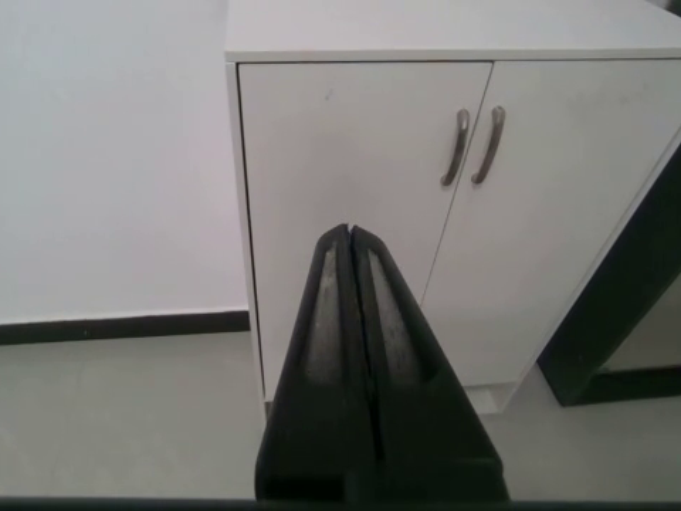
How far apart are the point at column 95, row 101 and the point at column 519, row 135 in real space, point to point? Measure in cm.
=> 64.7
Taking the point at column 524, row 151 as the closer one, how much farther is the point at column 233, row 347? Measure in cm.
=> 58.6
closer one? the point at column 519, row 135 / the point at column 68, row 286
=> point at column 519, row 135
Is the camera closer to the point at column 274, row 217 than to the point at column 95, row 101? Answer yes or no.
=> Yes
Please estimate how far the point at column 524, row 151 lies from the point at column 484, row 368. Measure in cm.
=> 52.3
